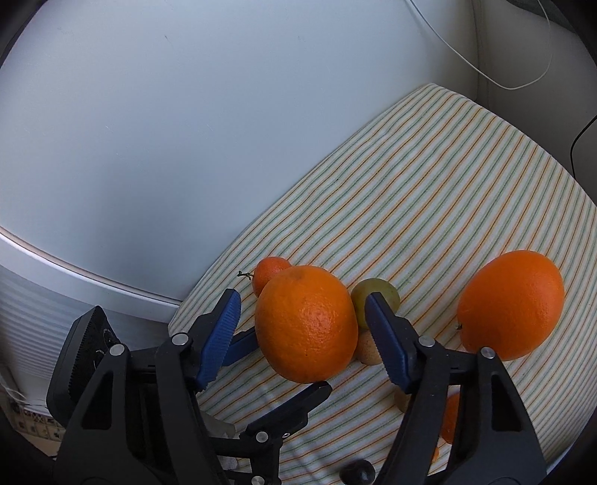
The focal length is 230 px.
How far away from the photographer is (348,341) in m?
0.106

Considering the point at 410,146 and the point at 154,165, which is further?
the point at 410,146

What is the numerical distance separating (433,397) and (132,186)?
19.6 centimetres

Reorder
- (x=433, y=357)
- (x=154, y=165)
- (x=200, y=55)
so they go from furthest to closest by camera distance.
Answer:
1. (x=154, y=165)
2. (x=200, y=55)
3. (x=433, y=357)

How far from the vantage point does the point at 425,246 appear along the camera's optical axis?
0.161m

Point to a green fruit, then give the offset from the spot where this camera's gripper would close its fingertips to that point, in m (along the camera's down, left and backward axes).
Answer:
(377, 286), offset (-0.005, -0.048, -0.008)

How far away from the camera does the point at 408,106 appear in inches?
7.91

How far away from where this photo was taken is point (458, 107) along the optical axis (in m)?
0.190

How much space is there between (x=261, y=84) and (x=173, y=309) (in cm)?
24.6

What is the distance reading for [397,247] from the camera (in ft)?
0.563

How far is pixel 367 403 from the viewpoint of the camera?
0.130m

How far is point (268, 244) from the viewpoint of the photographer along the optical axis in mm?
229

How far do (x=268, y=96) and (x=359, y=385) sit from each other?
218 millimetres

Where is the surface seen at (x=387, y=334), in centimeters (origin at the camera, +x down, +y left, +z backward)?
(4.0, -3.5, -8.3)

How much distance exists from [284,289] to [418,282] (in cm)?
10.8

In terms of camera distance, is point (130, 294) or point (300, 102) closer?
point (300, 102)

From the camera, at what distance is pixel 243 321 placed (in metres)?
0.203

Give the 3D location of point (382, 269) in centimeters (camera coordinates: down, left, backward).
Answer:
(2.6, -6.4, -17.0)
